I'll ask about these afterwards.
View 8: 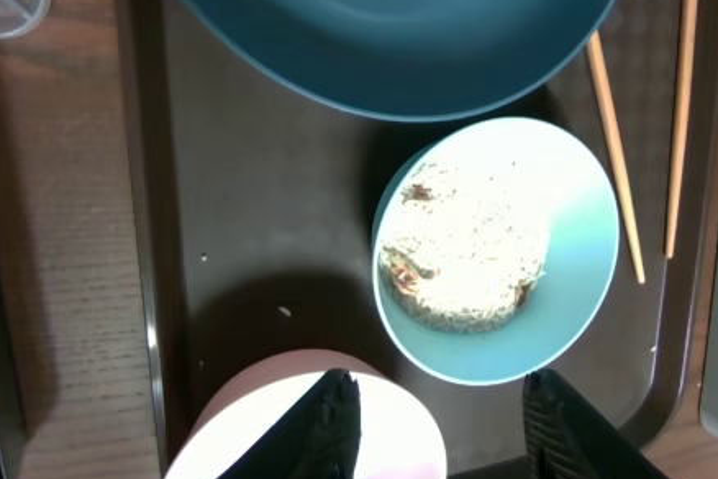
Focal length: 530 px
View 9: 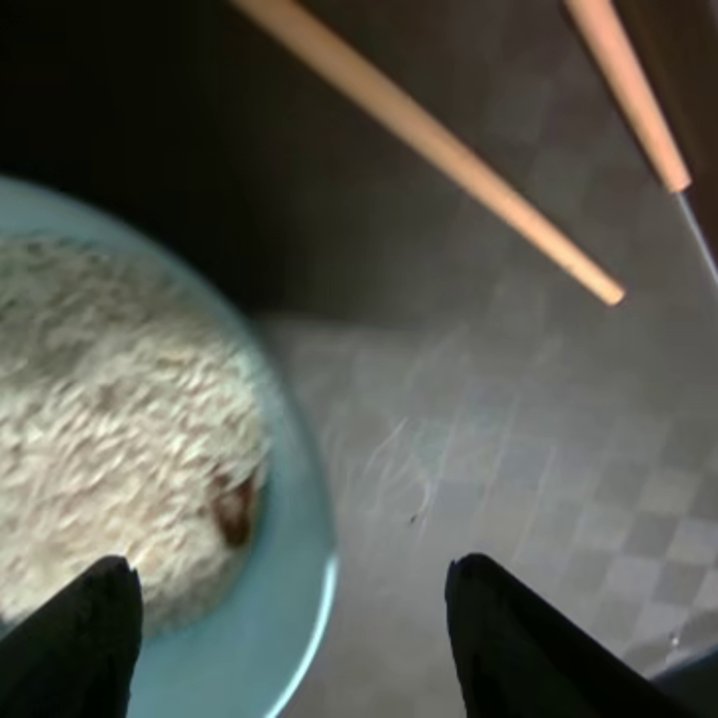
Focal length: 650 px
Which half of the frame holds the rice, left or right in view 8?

right

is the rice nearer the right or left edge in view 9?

left

